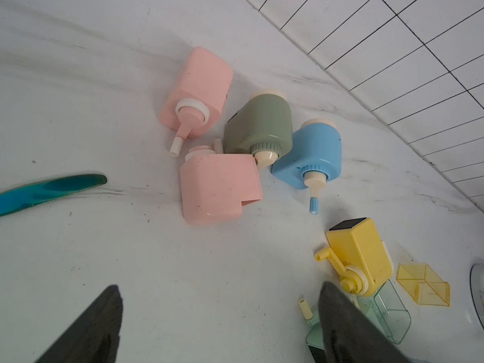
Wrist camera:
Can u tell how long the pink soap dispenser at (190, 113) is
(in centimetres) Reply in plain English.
At full length, the pink soap dispenser at (190, 113) measures close to 11.1 cm.
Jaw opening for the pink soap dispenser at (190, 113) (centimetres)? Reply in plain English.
The pink soap dispenser at (190, 113) is roughly 5.3 cm across.
